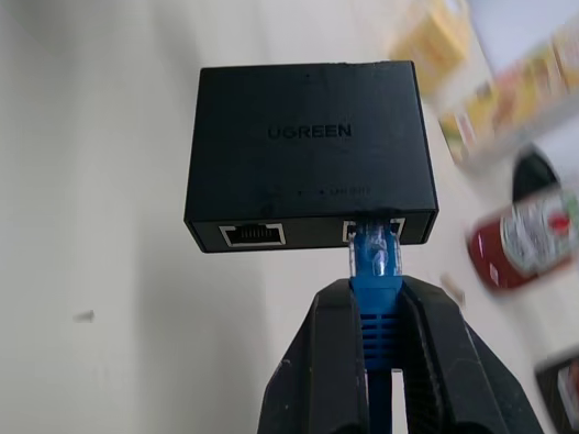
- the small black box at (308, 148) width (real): 6 centimeters
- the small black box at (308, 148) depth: 11 centimeters
